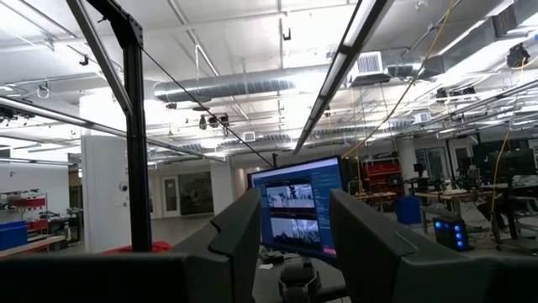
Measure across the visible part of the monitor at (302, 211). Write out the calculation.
True size ≈ 41.6 cm
Edges: (293, 165), (311, 256)
Size in the image = √((311 - 293)² + (256 - 165)²) = 93 px
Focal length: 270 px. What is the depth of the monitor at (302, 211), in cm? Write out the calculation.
Depth = focal length × true size / size in the image = 270 × 41.6 / 93 = 120.8 cm
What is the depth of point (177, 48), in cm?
332.4
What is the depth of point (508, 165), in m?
4.148
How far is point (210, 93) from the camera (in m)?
3.754
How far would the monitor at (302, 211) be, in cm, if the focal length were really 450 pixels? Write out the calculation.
Depth = focal length × true size / size in the image = 450 × 41.6 / 93 = 201.3 cm
